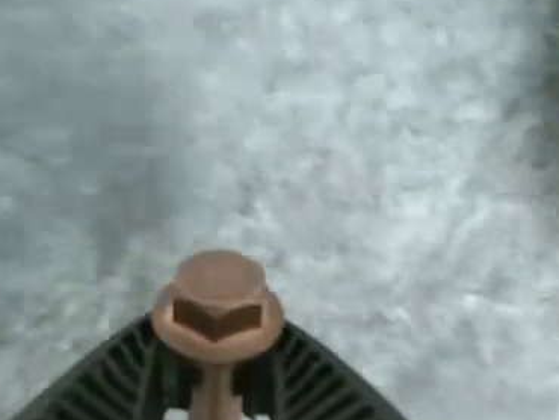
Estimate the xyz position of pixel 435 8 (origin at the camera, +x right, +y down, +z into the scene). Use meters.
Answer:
(0.039, -0.051, 0.173)

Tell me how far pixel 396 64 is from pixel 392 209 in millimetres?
37

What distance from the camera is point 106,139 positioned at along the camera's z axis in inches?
7.42

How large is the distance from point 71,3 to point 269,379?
0.424 feet

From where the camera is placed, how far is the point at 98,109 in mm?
188

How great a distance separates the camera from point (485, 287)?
6.87 inches

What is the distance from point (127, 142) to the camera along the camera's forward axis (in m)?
0.187

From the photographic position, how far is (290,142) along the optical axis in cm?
18.0

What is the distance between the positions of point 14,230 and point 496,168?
13.3 centimetres

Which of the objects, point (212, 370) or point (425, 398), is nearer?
point (212, 370)

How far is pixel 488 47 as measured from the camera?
0.171m

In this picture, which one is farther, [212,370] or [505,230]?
[505,230]

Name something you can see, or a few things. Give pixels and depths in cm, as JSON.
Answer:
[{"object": "copper bolt", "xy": [216, 393], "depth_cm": 11.3}]

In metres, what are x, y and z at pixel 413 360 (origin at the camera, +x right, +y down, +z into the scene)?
(0.034, 0.039, 0.178)

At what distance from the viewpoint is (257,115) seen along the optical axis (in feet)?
0.595

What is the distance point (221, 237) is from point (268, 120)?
0.034m

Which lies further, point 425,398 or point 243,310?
point 425,398

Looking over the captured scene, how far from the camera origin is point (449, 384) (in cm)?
17.7
